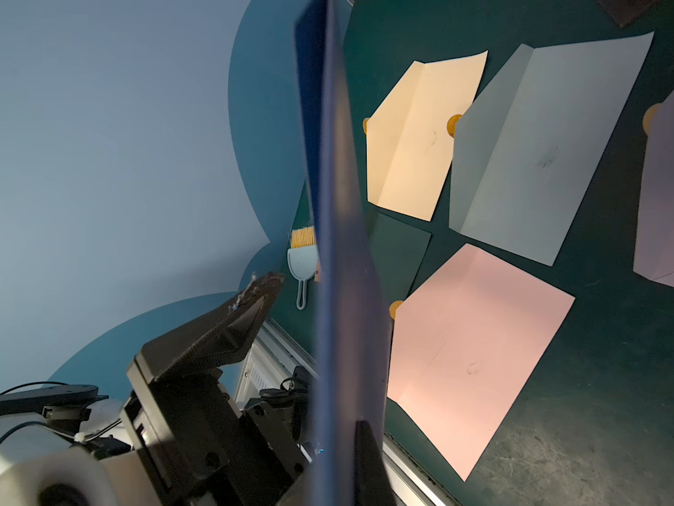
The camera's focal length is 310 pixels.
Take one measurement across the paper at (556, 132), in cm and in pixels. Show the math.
Real size ≈ 14.0 cm
Endpoints: (477, 98), (602, 153)
Size in the image = √((602 - 477)² + (153 - 98)²) = 137 px
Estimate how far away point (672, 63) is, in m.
0.282
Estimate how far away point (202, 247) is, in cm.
66.4
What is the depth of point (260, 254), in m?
0.737
